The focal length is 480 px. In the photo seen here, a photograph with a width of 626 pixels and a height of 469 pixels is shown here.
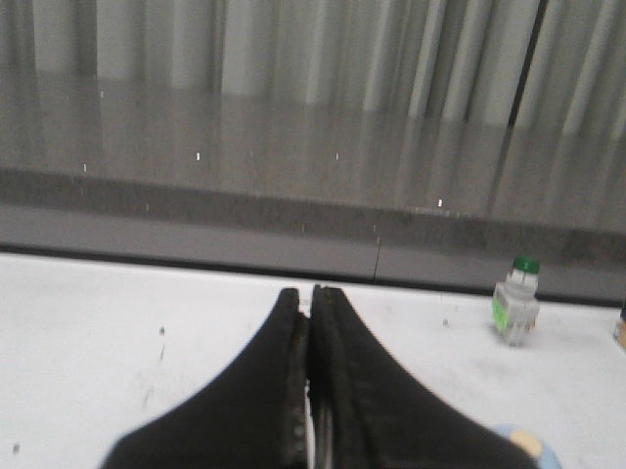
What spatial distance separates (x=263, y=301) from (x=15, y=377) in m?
0.219

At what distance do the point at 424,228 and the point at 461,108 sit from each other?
0.688m

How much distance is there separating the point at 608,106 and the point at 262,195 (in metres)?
0.993

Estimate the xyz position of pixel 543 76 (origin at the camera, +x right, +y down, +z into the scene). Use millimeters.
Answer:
(514, -305, 1083)

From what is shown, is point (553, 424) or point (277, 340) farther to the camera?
point (553, 424)

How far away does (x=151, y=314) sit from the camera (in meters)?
0.448

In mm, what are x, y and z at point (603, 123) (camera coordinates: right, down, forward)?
(684, -211, 1144)

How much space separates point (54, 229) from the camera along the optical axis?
51.8 centimetres

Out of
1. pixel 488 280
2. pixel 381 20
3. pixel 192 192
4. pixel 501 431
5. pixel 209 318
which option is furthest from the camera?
pixel 381 20

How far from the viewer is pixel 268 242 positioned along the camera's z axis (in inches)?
20.88

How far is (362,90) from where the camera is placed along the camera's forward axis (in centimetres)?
109.4

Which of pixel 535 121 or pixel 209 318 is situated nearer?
pixel 209 318

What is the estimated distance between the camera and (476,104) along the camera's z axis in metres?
1.125

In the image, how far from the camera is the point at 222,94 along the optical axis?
1.078m

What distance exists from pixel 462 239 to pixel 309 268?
17.2 cm

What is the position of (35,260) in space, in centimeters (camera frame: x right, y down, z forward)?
(-29.6, 5.1, 51.6)

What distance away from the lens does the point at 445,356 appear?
1.448 feet

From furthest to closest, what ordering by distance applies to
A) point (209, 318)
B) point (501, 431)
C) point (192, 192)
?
1. point (192, 192)
2. point (209, 318)
3. point (501, 431)

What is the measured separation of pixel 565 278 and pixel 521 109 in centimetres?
67.0

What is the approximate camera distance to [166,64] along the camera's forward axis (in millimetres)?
1076

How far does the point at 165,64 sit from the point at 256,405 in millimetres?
1117

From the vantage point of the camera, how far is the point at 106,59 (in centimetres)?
105.7

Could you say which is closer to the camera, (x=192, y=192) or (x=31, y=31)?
(x=192, y=192)
